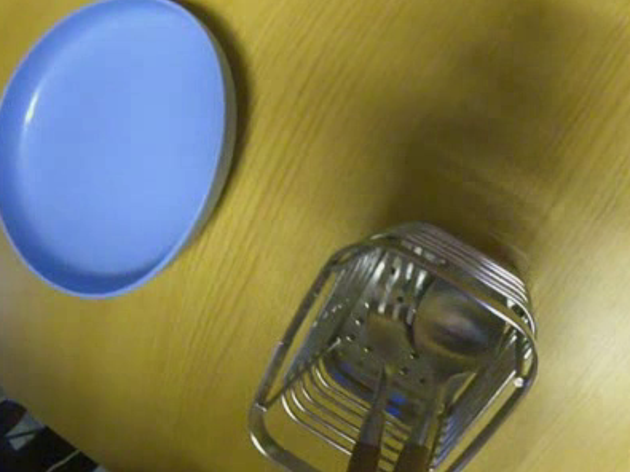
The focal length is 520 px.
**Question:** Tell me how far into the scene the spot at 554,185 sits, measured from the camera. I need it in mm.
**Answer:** 224 millimetres

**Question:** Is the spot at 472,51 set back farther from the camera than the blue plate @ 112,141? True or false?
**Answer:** false

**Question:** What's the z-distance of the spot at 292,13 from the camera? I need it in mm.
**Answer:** 264 millimetres

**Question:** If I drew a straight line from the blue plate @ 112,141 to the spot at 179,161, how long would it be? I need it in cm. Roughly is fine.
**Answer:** 6 centimetres

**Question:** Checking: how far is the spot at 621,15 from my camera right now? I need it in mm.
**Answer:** 204 millimetres

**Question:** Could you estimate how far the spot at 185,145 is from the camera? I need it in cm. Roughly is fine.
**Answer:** 29 centimetres

